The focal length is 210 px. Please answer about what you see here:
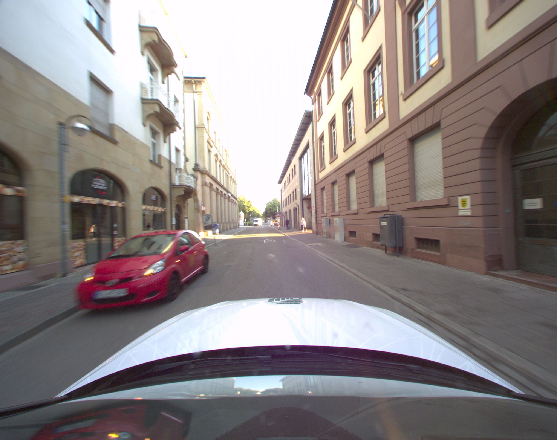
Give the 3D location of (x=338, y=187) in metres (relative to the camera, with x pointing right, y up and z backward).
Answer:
(3.68, 2.03, -13.56)

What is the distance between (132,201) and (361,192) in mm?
11284

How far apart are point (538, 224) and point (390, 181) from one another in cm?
430

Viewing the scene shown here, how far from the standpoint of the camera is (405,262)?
21.1ft

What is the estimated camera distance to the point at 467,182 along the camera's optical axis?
5.17 metres

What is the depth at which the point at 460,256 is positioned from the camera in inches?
211

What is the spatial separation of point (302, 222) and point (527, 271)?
20.1 meters

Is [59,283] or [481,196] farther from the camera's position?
[59,283]

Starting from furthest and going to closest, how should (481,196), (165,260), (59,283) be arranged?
(59,283) > (481,196) > (165,260)

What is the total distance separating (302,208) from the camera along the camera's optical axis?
27.8 metres

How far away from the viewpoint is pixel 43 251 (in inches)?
234

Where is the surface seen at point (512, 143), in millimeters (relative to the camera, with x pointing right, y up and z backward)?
(5241, 1693, -4753)

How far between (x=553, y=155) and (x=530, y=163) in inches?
13.7

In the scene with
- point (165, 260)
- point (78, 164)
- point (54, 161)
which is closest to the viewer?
point (165, 260)

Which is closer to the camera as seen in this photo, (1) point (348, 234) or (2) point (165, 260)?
(2) point (165, 260)

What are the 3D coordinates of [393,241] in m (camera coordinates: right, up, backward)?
(4.02, -0.82, -7.52)

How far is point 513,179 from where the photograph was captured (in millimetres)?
4756

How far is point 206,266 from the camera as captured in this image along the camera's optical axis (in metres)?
6.65

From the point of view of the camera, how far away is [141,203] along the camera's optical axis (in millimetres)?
10893

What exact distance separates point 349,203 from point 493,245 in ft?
26.0

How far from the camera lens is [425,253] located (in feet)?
21.4

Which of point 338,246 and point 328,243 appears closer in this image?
point 338,246

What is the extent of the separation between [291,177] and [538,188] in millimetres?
30708
